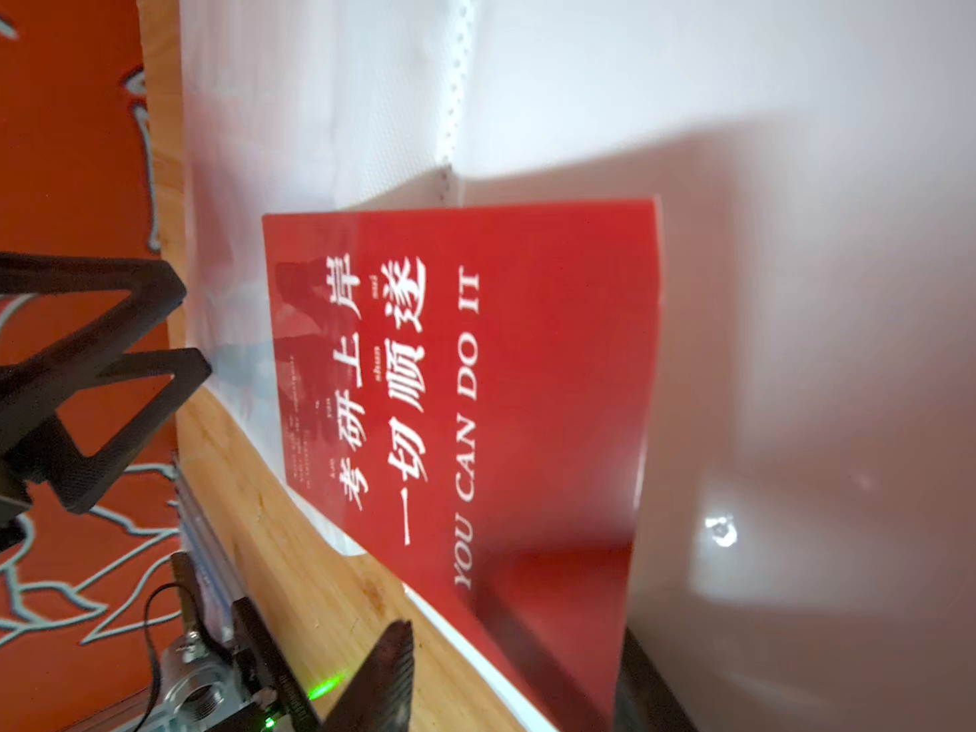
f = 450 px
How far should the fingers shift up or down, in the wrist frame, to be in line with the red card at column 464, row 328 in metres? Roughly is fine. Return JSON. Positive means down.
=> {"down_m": -0.06}
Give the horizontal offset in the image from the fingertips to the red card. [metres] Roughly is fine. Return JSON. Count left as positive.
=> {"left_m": 0.01}
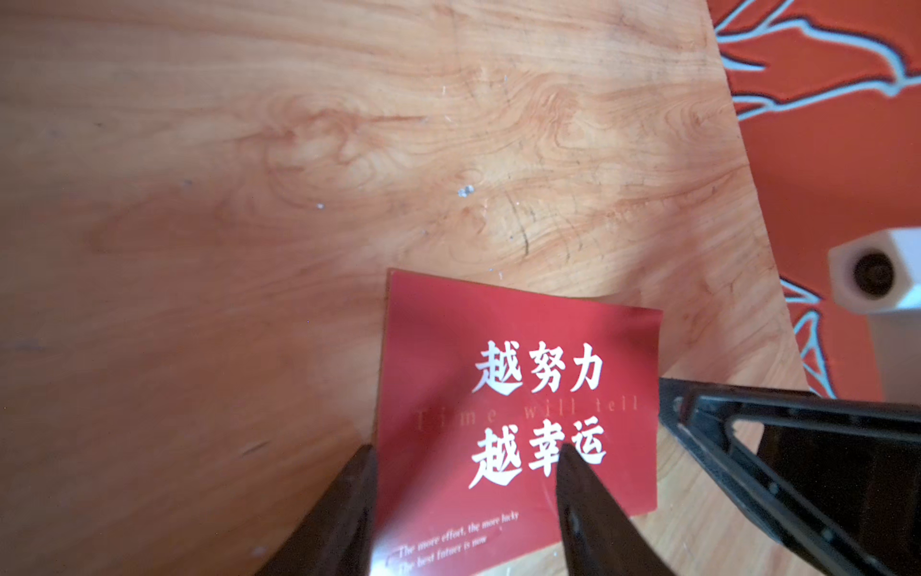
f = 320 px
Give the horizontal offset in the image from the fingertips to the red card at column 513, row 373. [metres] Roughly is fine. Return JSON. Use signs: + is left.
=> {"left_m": -0.02}
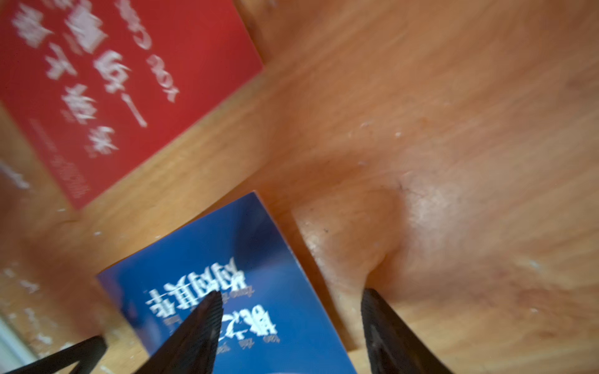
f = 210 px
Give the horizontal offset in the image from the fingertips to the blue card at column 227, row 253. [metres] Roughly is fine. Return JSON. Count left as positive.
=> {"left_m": 0.03}
